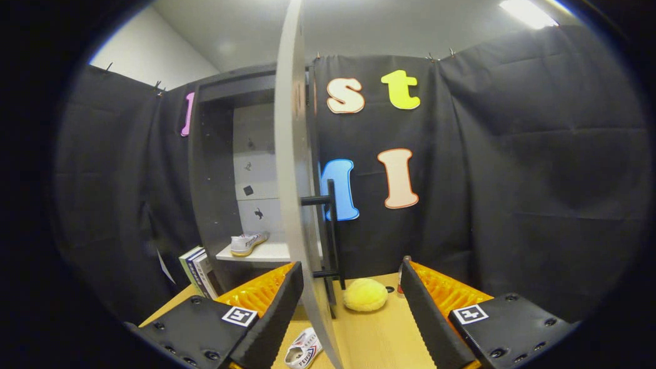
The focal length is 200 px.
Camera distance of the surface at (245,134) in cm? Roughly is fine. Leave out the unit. 78
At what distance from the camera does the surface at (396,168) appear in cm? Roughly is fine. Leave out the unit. 82
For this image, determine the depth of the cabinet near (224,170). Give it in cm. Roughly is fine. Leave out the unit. 70
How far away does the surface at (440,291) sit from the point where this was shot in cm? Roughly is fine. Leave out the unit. 9
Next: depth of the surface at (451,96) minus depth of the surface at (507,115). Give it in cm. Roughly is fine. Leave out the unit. 26
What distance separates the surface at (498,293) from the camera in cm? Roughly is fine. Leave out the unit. 51
